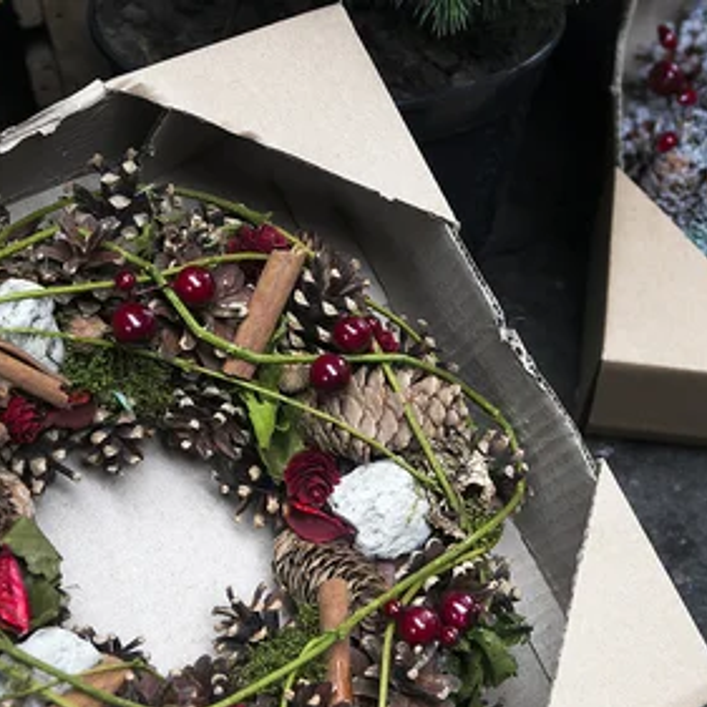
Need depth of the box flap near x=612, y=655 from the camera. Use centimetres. approximately 86.5 centimetres
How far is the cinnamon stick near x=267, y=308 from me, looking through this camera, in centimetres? approximately 92.1 centimetres
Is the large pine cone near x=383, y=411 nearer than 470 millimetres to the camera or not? no
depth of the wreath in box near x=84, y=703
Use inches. approximately 33.4 inches
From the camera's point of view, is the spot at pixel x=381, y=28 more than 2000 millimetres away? no
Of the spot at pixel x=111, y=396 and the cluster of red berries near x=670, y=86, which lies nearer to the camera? the spot at pixel x=111, y=396
